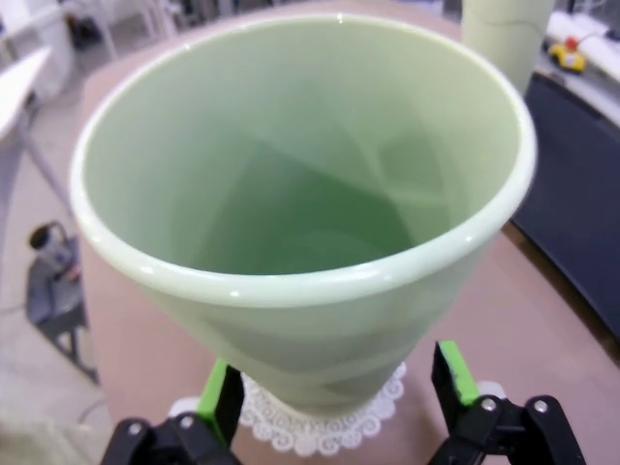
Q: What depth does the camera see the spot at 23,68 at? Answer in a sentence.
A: From the lens, the spot at 23,68 is about 26.9in away.
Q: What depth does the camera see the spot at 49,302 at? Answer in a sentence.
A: From the lens, the spot at 49,302 is about 29.3in away.
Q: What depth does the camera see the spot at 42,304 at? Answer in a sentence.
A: From the lens, the spot at 42,304 is about 29.1in away.
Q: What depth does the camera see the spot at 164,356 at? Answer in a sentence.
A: From the lens, the spot at 164,356 is about 7.4in away.
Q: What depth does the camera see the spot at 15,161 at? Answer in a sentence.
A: From the lens, the spot at 15,161 is about 78.3in away.
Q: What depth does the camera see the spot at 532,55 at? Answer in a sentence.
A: From the lens, the spot at 532,55 is about 9.3in away.
